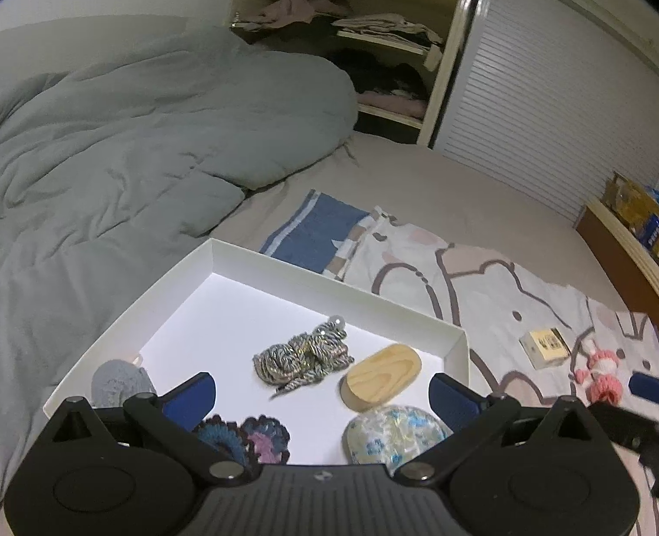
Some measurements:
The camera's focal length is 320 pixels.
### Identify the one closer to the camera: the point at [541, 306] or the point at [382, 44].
The point at [541, 306]

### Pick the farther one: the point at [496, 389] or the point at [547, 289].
The point at [547, 289]

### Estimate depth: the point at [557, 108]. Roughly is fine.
Approx. 32 in

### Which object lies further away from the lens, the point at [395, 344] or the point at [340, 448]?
The point at [395, 344]

